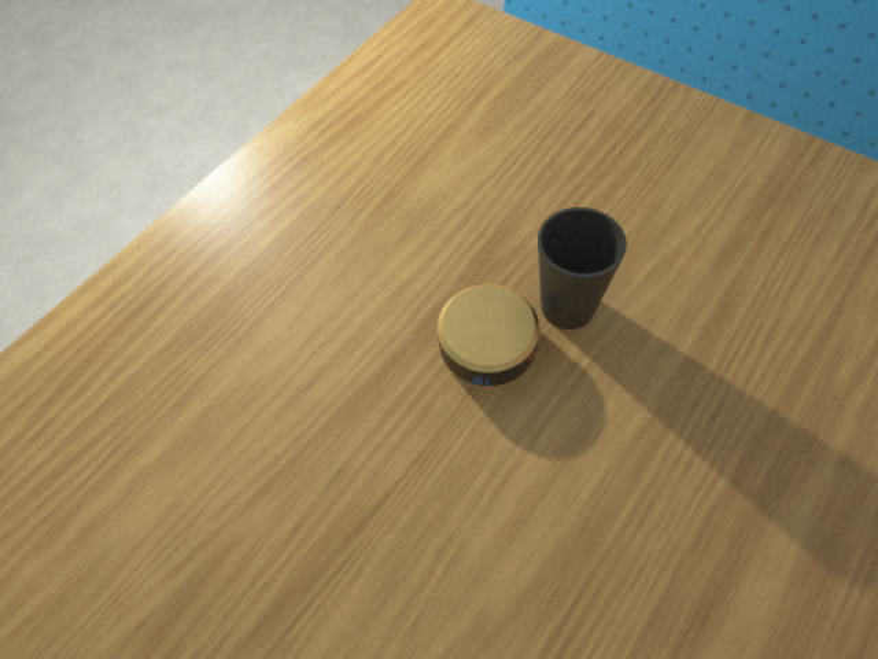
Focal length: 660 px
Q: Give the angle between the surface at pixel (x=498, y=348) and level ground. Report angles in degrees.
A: 0°
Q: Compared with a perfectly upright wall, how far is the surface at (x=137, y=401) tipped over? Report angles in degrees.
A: 90°
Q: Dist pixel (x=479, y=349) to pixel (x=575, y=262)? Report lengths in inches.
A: 4.7 inches
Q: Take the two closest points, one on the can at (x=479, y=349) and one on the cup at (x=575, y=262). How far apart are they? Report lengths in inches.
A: 0.5 inches
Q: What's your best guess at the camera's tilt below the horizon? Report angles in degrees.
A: 60°
